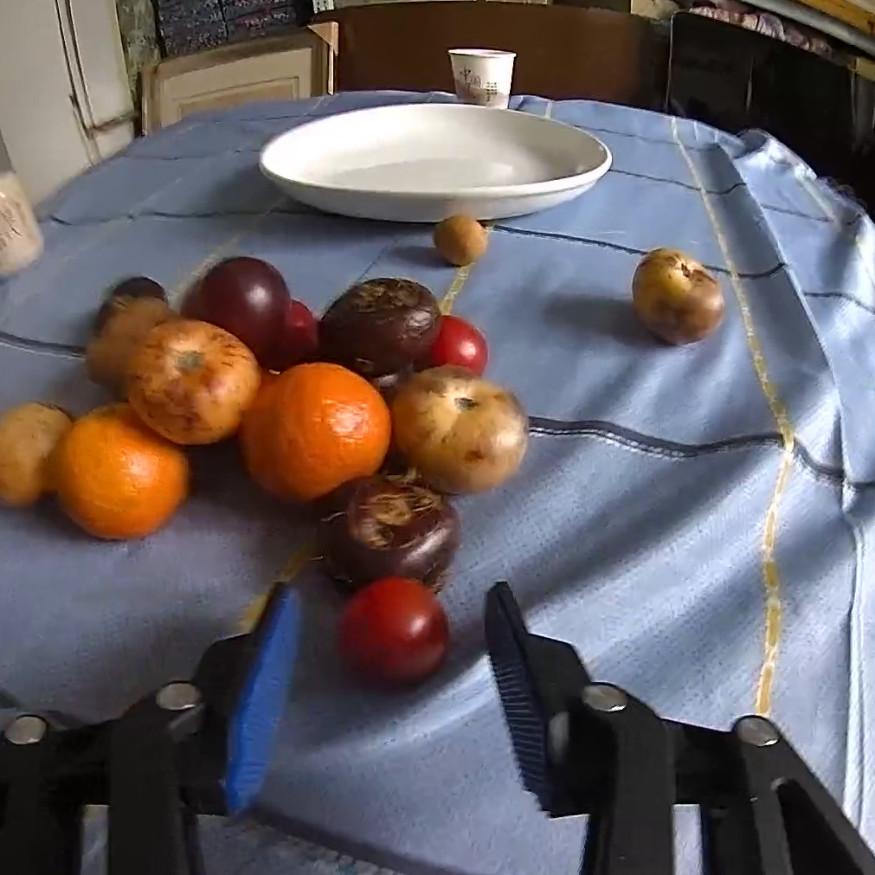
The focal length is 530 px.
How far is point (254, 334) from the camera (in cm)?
17.5
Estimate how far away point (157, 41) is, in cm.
123.1
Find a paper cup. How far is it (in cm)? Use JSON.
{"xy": [479, 68], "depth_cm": 44.6}
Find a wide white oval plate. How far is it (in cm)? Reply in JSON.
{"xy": [412, 163], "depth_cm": 38.3}
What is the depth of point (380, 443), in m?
0.155
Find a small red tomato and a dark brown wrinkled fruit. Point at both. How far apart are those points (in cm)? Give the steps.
Small red tomato: pixel (392, 627), depth ~ 11.6 cm
Dark brown wrinkled fruit: pixel (382, 323), depth ~ 17.0 cm
Offset across the image ~ 8.3 cm
Depth offset = 17.0 - 11.6 = 5.4 cm
Distance = sqrt(offset across the image**2 + depth offset**2) = sqrt(8.3**2 + 5.4**2) = 9.9 cm
